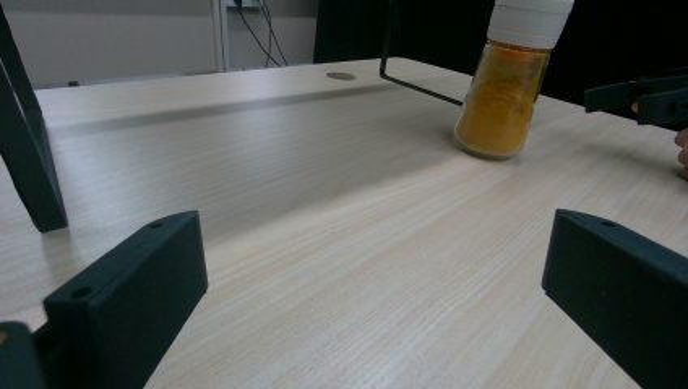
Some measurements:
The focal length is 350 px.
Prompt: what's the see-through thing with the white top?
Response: it's a jar that looks like it holds an orange-yellow powder, maybe a spice.

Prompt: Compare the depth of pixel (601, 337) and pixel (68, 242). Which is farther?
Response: pixel (68, 242)

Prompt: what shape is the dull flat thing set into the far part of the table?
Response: it's round, though it looks like an oval from this angle.

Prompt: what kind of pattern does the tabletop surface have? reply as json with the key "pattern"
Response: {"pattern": "light wood grain"}

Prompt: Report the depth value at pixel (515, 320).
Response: 21.4 centimetres

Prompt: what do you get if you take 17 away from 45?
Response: 28

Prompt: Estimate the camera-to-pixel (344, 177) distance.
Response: 34.7 centimetres

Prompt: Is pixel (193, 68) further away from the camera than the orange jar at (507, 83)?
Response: yes

